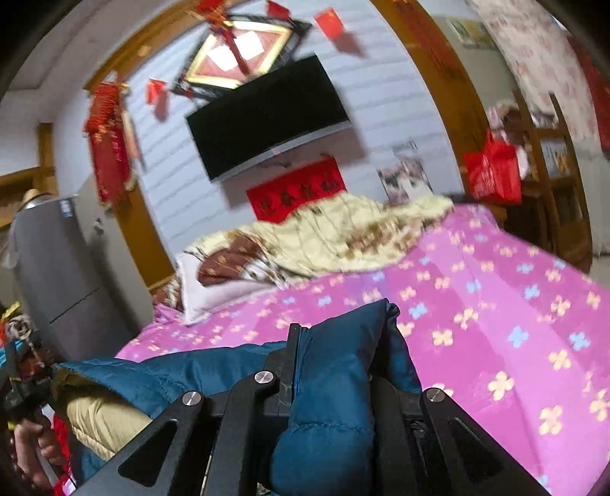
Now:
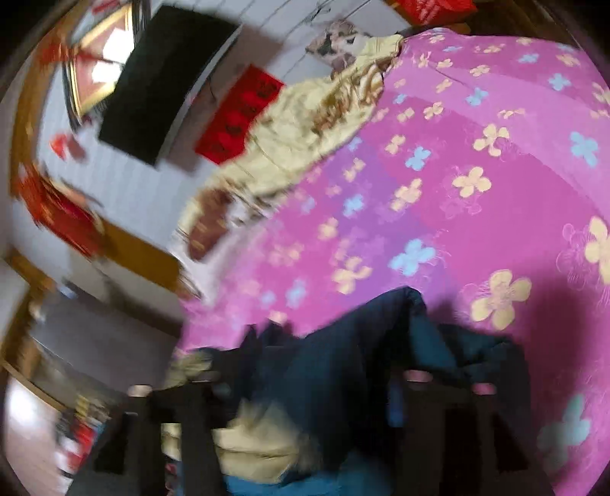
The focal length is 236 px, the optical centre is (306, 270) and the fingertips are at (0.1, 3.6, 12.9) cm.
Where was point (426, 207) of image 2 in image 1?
[411, 341]
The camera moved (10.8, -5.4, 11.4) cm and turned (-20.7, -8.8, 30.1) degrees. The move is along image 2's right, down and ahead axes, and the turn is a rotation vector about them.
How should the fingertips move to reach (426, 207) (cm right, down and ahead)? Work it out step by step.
Same point in image 1: (411, 341)
Lens distortion: too large to triangulate
Depth by eye ~ 20.2 cm
Right of the camera ~ 11.5 cm
Down from the camera ~ -6.1 cm
Offset = (right, down, depth) - fingertips = (11.5, -6.1, 20.2) - (0.1, 3.6, 12.9) = (11.4, -9.7, 7.3) cm
Between the fingers? no
